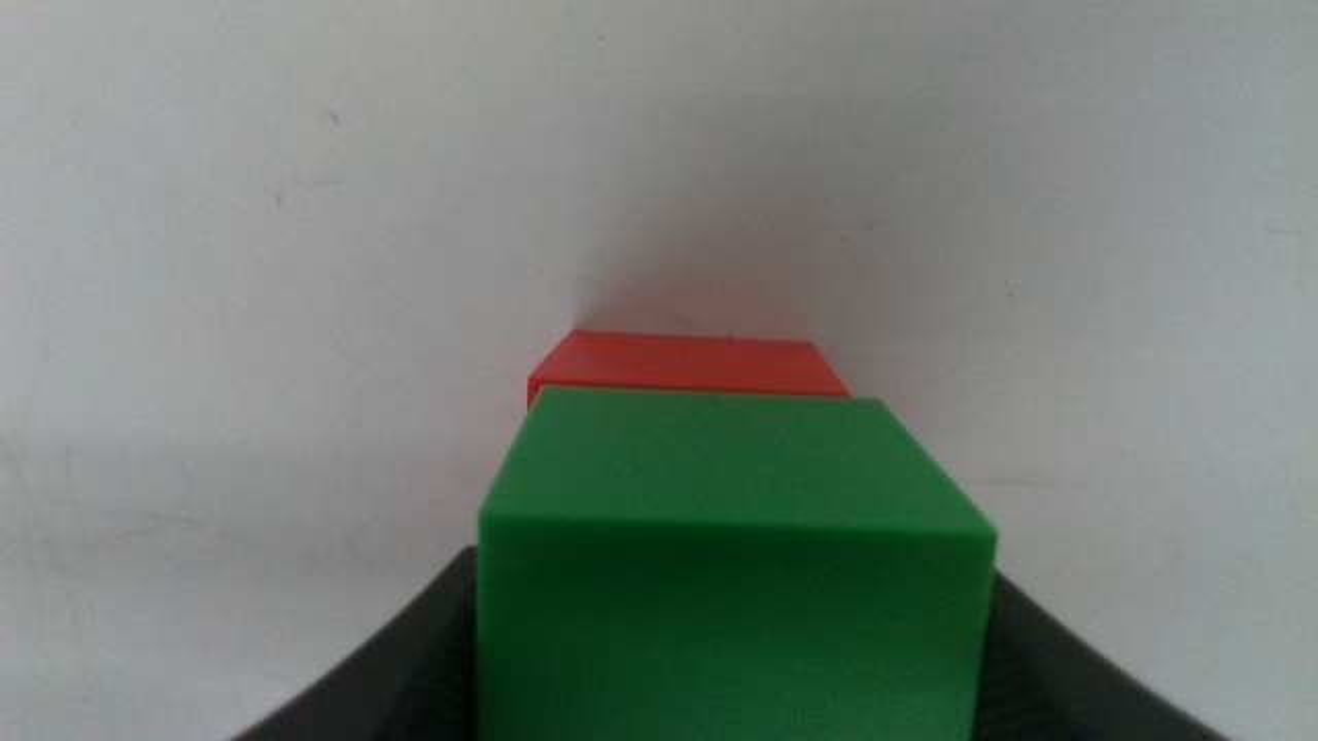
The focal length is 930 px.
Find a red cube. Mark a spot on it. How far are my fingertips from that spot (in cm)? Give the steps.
Where the fingertips would meet: at (702, 625), depth ~ 11.9 cm
Red cube: at (686, 367), depth ~ 16.7 cm
Ahead = object depth - fingertip depth = 16.7 - 11.9 = 4.8 cm
Right of the fingertips ~ 0.0 cm
Down from the fingertips ~ -3.3 cm
Straight-line distance = sqrt(ahead**2 + right**2 + down**2) = sqrt(4.8**2 + 0.0**2 + (-3.3)**2) = 5.8 cm
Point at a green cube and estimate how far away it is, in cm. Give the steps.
Pixel: (732, 587)
Edge pixels: (478, 563), (991, 563)
Apparent span = 991 - 478 = 513 px
Physical span ~ 5.5 cm
Depth = focal length * physical span / apparent span = 930 * 5.5 / 513 = 10.0 cm
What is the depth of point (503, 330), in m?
0.19
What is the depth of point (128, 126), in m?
0.18
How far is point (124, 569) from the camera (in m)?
0.20
